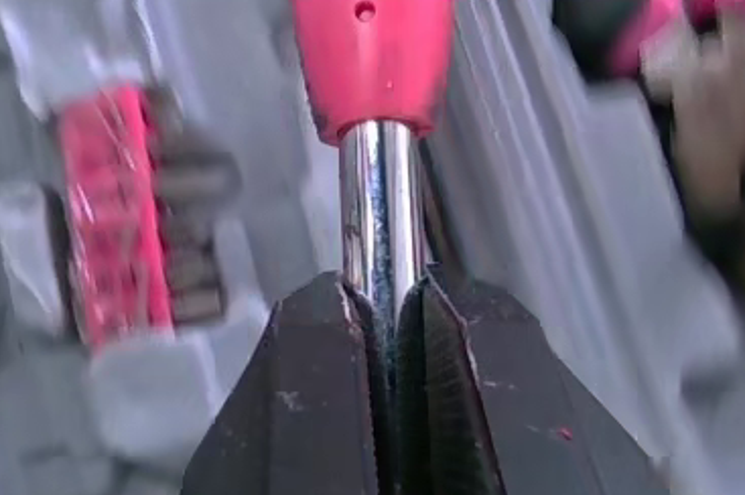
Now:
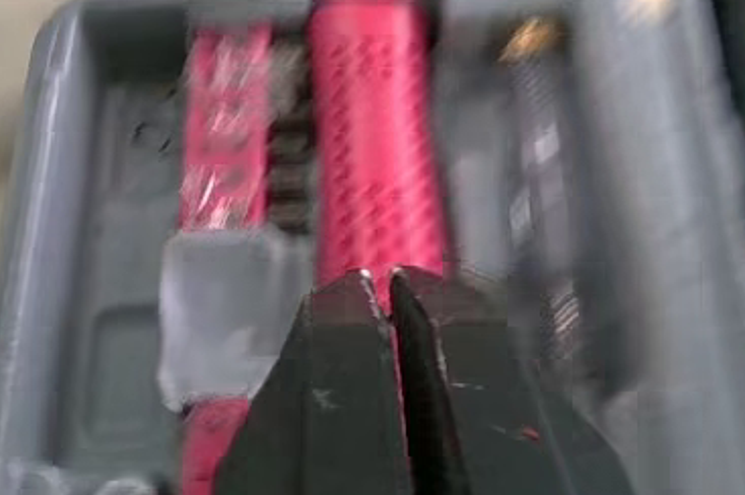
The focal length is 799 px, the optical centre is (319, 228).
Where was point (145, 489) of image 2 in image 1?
[35, 192]
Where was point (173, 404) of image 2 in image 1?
[40, 117]
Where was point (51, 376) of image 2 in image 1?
out of view
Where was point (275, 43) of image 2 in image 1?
out of view
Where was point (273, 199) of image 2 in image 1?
out of view
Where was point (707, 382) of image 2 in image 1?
out of view
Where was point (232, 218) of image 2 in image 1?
out of view
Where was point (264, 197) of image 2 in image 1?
out of view
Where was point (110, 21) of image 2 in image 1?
out of view
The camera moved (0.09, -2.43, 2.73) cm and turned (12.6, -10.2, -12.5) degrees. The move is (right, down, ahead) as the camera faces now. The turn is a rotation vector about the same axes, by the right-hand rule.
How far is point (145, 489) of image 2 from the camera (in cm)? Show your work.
In image 1: (35, 192)
Lens distortion: small
Corrected for the turn = (35, 192) rotated by (-12.6, 10.2, 12.5) degrees = (180, 322)
Parallax in y = 322 - 489 = -167 px
Pixels from centre = 322 - 228 = 94 px
Depth = (focal length * move down - pixels from centre * move ahead) / parallax = (799 * (-2.43) - 94 * 2.73) / (-167) = (-1941.57 - 256.62) / (-167) = -2198.19 / (-167) = 13.2 cm
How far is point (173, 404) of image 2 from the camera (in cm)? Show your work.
In image 1: (40, 117)
Lens distortion: small
Corrected for the turn = (40, 117) rotated by (-12.6, 10.2, 12.5) degrees = (204, 254)
Parallax in y = 254 - 404 = -150 px
Pixels from centre = 254 - 228 = 26 px
Depth = (focal length * move down - pixels from centre * move ahead) / parallax = (799 * (-2.43) - 26 * 2.73) / (-150) = (-1941.57 - 70.98) / (-150) = -2012.55 / (-150) = 13.4 cm
